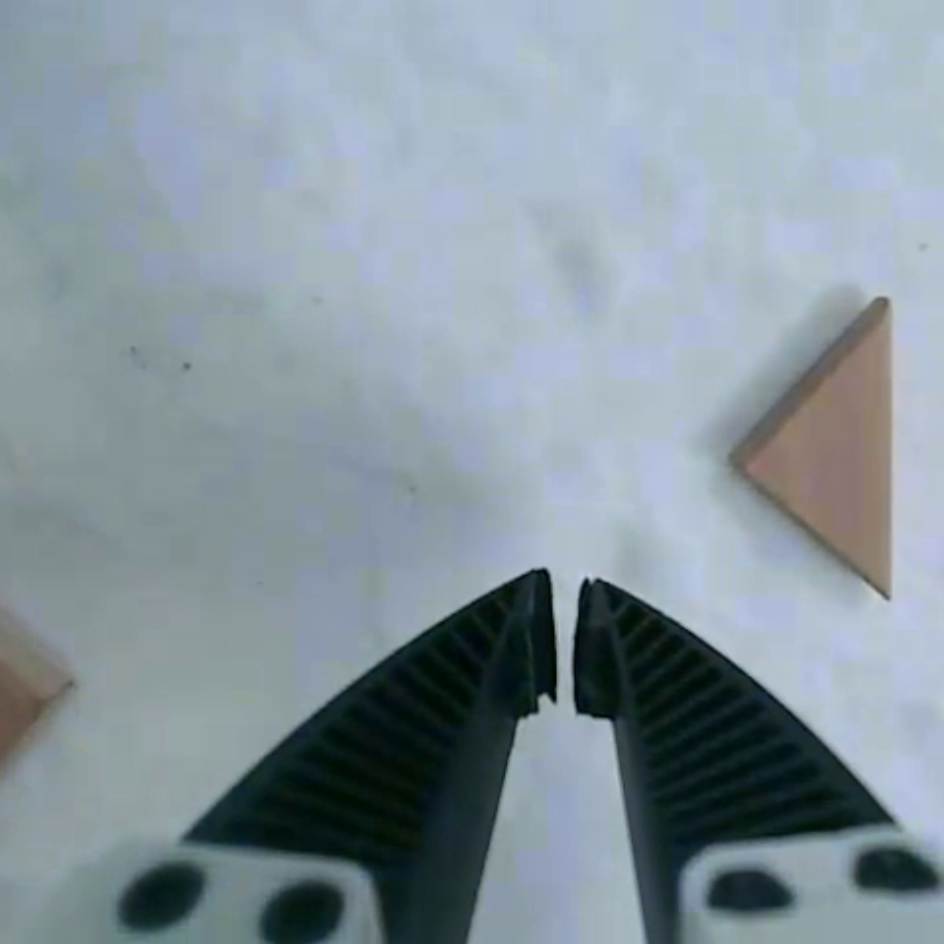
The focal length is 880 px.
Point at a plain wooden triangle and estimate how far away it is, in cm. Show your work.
Position in the image: (834, 447)
Opposite edges: (736, 447), (891, 447)
Size in pixels = 891 − 736 = 155 px
Real size ≈ 2.4 cm
Distance from the camera = focal length × real size / size in pixels = 880 × 2.4 / 155 = 13.6 cm
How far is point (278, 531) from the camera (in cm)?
15.4
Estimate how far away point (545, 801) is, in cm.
16.4
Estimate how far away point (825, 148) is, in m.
0.134
